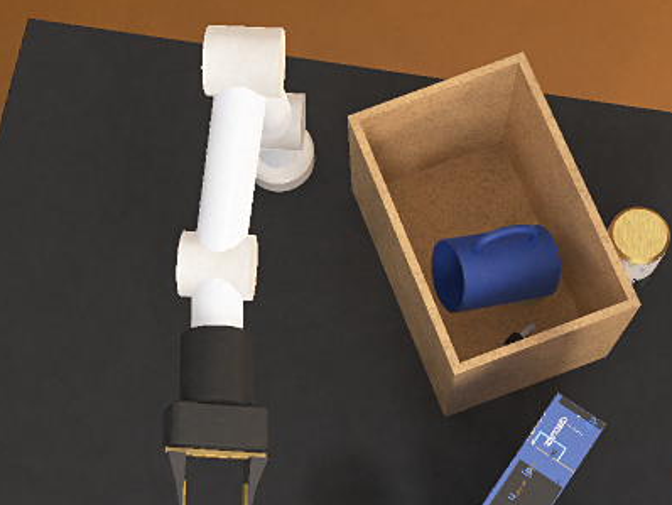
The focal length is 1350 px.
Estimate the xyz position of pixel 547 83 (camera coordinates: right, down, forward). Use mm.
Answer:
(407, -324, 2618)

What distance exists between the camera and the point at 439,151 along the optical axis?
160.4cm

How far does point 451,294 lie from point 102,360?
1.390 ft

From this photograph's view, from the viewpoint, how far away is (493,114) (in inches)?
61.32

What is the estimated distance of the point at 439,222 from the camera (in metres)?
1.622

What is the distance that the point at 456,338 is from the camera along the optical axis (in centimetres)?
157.7

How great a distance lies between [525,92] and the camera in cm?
145.9

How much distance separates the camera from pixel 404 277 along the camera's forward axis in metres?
1.455

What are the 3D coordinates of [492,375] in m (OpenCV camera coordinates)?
(0.164, 0.130, 1.420)

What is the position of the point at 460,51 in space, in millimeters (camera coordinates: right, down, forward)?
(241, -391, 2646)

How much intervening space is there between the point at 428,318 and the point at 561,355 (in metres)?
0.170

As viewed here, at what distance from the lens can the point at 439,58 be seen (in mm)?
2643

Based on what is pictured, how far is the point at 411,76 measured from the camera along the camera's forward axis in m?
1.685

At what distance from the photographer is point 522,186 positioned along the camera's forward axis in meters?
1.628
